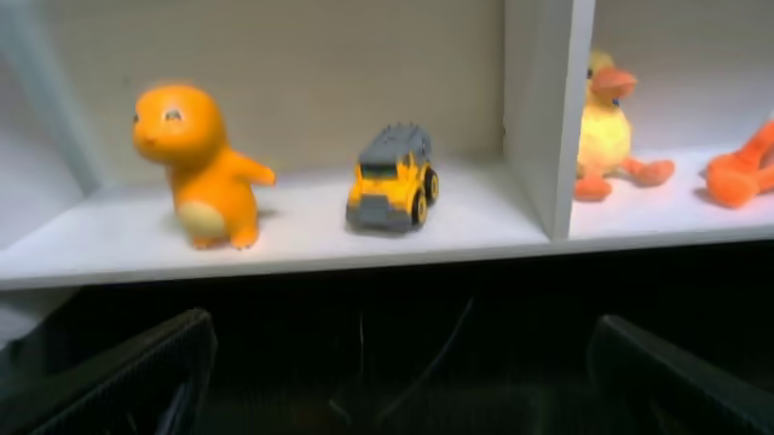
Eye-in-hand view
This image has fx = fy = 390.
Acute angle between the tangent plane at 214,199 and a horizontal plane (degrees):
79
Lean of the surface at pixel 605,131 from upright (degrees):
24
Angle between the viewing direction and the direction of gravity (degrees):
60
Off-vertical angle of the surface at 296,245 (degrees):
90
